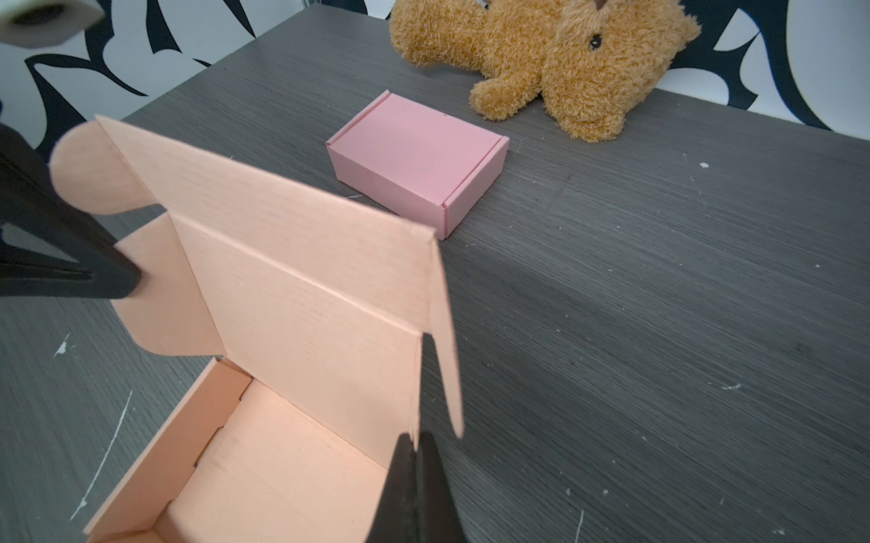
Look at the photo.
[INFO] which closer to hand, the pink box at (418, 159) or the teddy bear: The pink box.
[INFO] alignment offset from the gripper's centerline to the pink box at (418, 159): Right 0.2 inches, up 1.9 inches.
